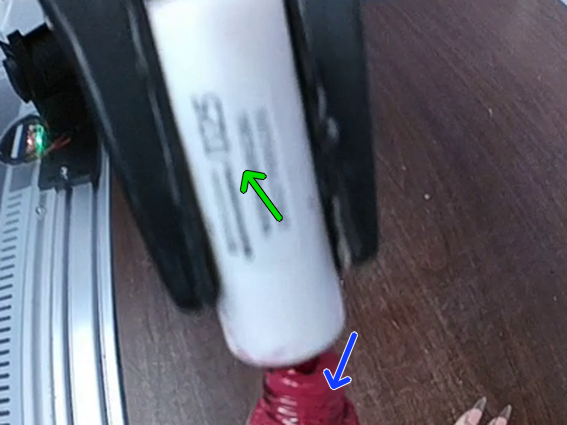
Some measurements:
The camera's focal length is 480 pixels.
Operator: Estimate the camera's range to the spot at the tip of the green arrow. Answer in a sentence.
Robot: Its depth is about 0.050 m.
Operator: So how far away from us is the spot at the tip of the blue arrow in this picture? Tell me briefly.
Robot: 0.064 m or so.
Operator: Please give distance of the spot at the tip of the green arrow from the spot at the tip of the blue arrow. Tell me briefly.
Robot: roughly 0.034 m
